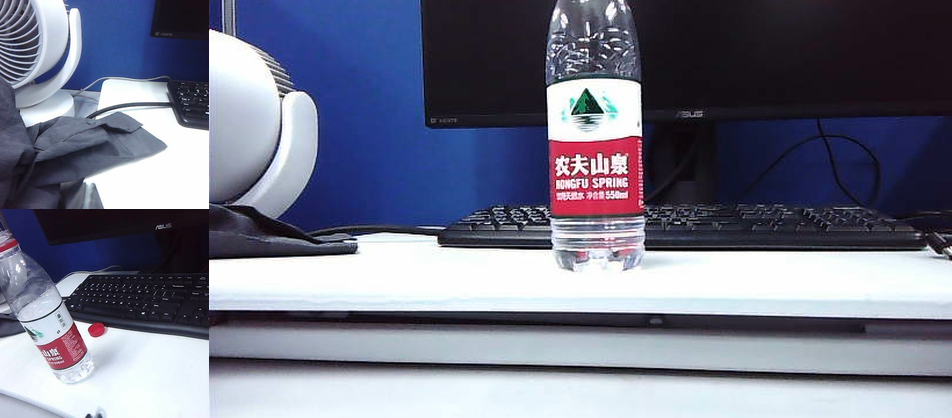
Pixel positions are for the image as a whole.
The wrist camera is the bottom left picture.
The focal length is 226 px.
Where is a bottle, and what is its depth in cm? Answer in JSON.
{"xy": [47, 314], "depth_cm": 28.3}
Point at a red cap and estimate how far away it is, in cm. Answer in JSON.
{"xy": [96, 329], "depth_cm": 44.6}
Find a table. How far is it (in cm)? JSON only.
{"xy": [176, 373], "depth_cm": 31.9}
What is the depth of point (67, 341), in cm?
31.2
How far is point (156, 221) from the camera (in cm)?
39.9
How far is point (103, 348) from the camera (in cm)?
40.6
